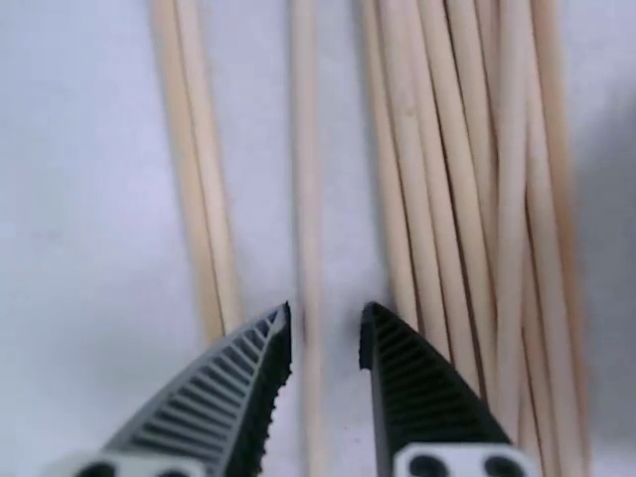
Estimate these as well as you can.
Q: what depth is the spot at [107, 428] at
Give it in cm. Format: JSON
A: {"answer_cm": 14.6}
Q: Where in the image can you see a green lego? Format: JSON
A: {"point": null}
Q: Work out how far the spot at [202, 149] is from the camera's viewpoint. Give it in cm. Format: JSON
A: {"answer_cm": 12.1}
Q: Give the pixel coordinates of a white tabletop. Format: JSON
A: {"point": [79, 199]}
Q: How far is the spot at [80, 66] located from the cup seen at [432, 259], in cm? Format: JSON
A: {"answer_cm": null}
